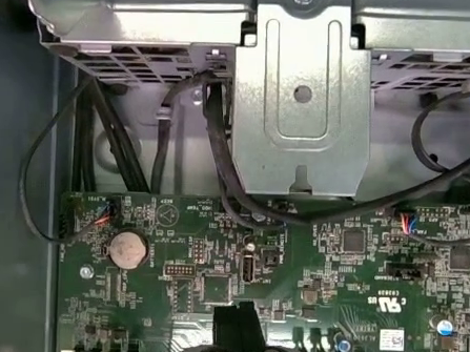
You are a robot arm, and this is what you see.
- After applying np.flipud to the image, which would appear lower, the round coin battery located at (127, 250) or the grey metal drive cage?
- the grey metal drive cage
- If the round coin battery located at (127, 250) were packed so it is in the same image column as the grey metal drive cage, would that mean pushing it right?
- yes
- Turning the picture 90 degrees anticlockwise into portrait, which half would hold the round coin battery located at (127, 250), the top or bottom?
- bottom
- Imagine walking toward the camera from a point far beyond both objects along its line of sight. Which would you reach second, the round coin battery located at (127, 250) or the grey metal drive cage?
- the grey metal drive cage
